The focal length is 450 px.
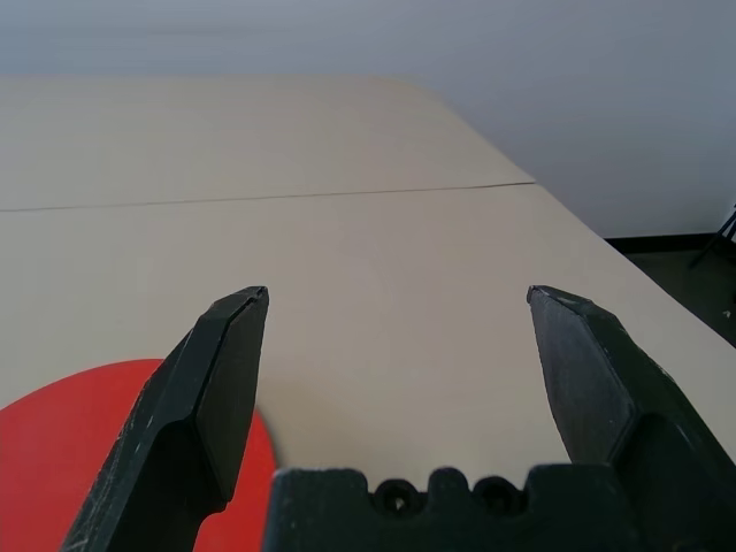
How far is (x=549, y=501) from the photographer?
0.062 m

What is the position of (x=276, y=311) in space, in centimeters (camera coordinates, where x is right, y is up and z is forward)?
(-5.7, -2.3, 30.5)

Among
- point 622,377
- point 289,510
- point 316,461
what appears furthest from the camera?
point 316,461

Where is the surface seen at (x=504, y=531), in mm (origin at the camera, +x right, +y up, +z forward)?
(19, -33, 59)

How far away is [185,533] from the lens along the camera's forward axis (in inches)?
3.10

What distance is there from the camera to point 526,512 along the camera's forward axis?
0.061m

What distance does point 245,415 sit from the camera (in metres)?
0.103

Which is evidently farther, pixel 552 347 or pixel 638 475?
pixel 552 347

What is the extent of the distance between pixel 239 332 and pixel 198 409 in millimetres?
26

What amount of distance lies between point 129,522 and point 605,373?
8.5 cm

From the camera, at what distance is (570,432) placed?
100 mm

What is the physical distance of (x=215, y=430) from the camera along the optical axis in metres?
0.085

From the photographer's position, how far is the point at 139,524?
6.5cm

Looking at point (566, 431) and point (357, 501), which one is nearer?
point (357, 501)

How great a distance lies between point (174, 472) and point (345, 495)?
32 mm

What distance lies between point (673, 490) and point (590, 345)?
1.15 inches

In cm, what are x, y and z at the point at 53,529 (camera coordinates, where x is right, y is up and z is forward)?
(-11.7, -9.6, 17.1)

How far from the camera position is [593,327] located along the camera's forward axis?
0.317 feet

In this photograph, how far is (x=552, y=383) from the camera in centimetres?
11.1

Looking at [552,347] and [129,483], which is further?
[552,347]

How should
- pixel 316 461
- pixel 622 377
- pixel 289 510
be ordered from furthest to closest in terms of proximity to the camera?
pixel 316 461, pixel 622 377, pixel 289 510

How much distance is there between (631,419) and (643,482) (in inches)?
0.47
